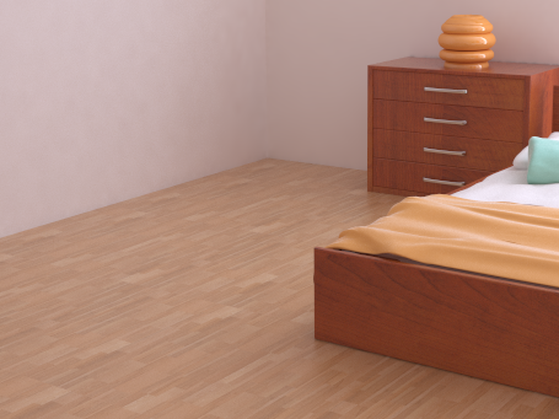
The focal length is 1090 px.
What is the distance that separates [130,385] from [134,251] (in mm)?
1339

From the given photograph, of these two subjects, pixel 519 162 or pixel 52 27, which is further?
pixel 52 27

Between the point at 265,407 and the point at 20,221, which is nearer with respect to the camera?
the point at 265,407

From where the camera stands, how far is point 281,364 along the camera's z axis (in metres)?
3.25

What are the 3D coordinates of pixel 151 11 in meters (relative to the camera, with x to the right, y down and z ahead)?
(-0.62, -0.96, 5.20)

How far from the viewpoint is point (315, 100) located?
5.91 m

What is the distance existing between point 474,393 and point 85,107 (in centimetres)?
254

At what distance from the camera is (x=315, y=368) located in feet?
10.6

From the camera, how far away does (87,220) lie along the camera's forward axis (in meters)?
4.87

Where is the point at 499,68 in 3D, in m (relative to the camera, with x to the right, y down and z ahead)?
(1.01, -0.65, 5.02)

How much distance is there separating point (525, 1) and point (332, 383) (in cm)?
269

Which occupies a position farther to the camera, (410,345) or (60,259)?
(60,259)

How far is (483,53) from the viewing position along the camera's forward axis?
501 centimetres

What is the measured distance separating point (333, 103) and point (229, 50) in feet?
2.06

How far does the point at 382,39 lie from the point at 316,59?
422 mm

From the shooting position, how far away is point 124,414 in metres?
2.92

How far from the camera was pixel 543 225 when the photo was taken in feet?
11.4

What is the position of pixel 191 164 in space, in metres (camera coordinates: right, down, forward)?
(-0.46, -0.24, 5.61)

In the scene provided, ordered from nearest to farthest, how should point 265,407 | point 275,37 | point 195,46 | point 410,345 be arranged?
1. point 265,407
2. point 410,345
3. point 195,46
4. point 275,37

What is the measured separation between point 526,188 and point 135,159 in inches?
79.8

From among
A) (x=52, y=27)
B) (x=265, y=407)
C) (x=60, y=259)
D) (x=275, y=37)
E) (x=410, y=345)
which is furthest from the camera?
(x=275, y=37)

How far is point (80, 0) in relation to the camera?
479cm

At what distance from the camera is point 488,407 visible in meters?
2.96
